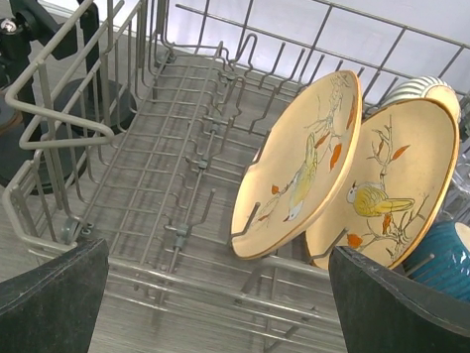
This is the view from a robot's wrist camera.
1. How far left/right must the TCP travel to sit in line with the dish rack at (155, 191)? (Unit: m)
The left-right offset of the dish rack at (155, 191) with respect to the end effector is 0.082 metres to the left.
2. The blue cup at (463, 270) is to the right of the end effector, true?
Yep
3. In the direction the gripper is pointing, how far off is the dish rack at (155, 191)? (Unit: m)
The approach-axis offset between the TCP and the dish rack at (155, 191) is 0.237 metres.
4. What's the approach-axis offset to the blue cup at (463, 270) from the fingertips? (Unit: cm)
Along where the gripper points, the separation between its tips and the blue cup at (463, 270) is 10.3 centimetres.
